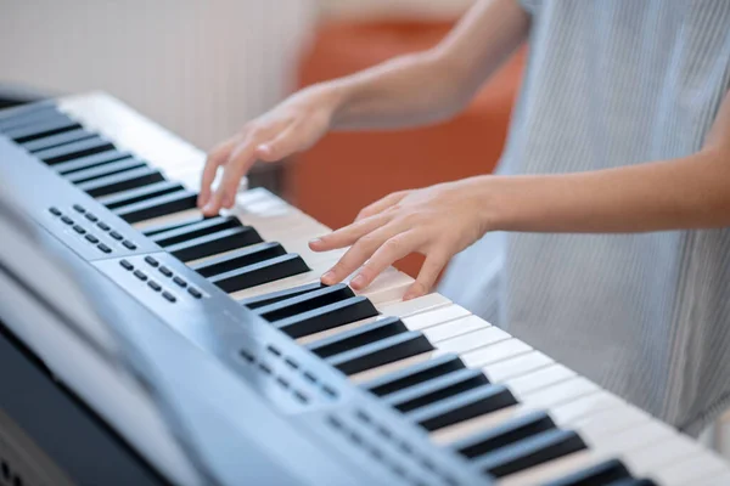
Prompt: Is it the case that the piano key seen at (462, 407) is closer to the camera than the point at (162, 195)? Yes or no?
Response: Yes

Prompt: Q: distance between the black key seen at (531, 452) and the piano key seen at (462, 407) (m)?
Response: Approximately 0.07 m

Prompt: closer one? the black key seen at (531, 452) / the point at (686, 318)
Response: The black key seen at (531, 452)

Prompt: What's the z-distance of the point at (88, 179) from the camera (m)?
Response: Approximately 1.75 m

Prompt: How far does the camera sit from the point at (543, 95) (m)?
Response: Approximately 1.85 m

Prompt: How far would I have to move to get from the point at (88, 179) to the point at (686, 318) in a straight line (m)?
Response: Approximately 0.63 m

Prompt: how far the point at (162, 195) from the point at (543, 95)
Report lengths in m.
Response: Approximately 0.43 m

